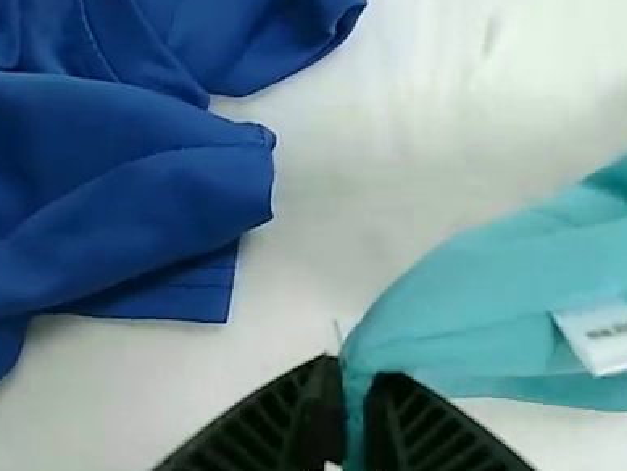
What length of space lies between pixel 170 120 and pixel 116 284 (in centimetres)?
5.9

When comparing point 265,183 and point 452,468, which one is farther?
point 265,183

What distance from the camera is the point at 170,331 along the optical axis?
240 millimetres

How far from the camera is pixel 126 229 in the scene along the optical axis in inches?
8.44

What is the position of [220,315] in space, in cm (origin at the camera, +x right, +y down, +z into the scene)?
(-2.9, 2.5, 23.1)

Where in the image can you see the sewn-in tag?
(611, 339)

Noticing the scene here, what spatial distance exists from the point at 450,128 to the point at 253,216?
6.5 cm

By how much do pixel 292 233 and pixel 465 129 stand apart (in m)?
0.062

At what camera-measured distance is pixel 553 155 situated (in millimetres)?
210

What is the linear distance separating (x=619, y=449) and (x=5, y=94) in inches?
7.87

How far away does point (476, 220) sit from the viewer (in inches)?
8.46

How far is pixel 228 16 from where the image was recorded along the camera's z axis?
8.60 inches

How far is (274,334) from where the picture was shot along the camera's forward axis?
23.0 cm

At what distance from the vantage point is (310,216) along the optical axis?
0.754 ft

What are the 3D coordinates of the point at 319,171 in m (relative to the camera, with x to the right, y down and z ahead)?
(0.002, -0.020, 0.230)

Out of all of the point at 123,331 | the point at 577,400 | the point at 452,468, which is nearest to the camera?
the point at 452,468

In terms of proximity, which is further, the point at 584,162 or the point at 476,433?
the point at 584,162

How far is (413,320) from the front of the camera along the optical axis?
0.465ft
